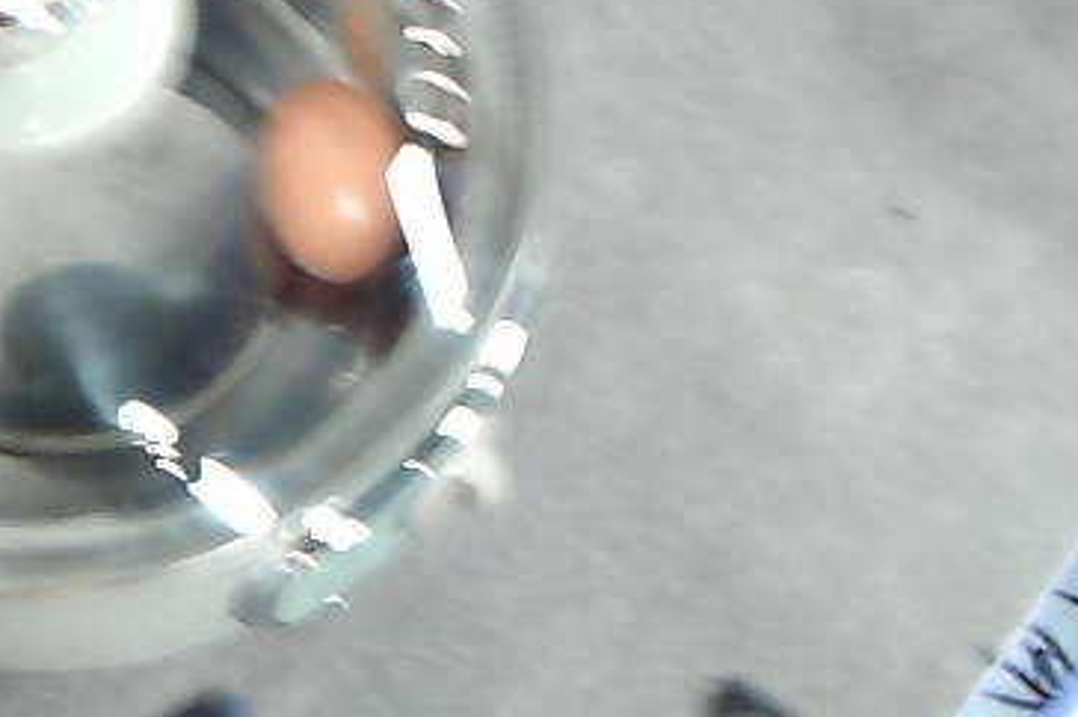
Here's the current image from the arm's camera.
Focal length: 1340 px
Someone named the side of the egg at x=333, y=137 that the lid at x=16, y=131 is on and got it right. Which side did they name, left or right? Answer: left
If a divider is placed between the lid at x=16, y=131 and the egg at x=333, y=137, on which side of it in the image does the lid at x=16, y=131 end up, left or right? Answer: left
